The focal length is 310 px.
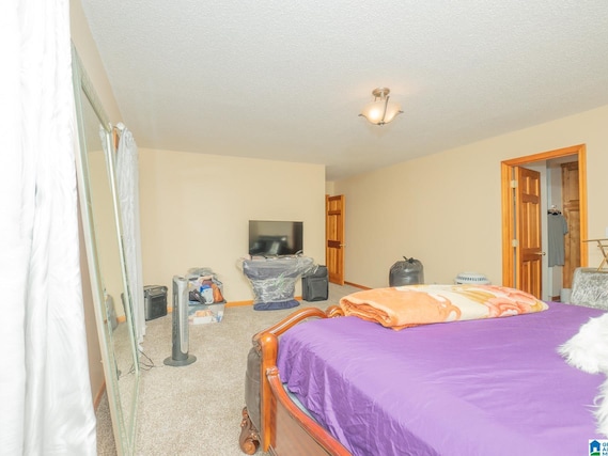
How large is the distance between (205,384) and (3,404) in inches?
75.0

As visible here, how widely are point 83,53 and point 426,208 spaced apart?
464 cm

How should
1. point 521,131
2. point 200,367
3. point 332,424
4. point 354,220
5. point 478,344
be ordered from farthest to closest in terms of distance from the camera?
point 354,220 → point 521,131 → point 200,367 → point 478,344 → point 332,424

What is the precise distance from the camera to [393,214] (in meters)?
5.65

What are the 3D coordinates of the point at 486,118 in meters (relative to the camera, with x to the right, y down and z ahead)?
(1.94, -1.17, 3.40)

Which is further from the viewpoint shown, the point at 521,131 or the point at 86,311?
the point at 521,131

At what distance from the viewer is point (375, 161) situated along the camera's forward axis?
543 centimetres

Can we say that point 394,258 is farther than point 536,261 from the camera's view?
Yes

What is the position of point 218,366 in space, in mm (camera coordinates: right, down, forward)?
(-749, 1210, 2666)

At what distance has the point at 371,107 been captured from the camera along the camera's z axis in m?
2.74

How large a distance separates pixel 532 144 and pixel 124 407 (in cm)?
459

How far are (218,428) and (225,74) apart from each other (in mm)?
2466

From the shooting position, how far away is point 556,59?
2.28m

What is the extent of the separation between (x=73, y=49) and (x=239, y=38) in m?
0.98

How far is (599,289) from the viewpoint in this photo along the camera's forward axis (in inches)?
91.2

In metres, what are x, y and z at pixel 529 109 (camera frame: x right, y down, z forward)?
(2.23, -1.18, 3.18)

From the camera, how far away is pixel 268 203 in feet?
17.1

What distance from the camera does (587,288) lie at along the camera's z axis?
7.84ft

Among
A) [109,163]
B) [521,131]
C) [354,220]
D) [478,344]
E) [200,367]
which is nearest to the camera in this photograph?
[478,344]

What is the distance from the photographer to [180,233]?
15.2 ft

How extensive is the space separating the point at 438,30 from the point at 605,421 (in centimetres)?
204

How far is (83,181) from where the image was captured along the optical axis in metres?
1.22

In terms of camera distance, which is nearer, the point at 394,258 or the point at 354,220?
the point at 394,258
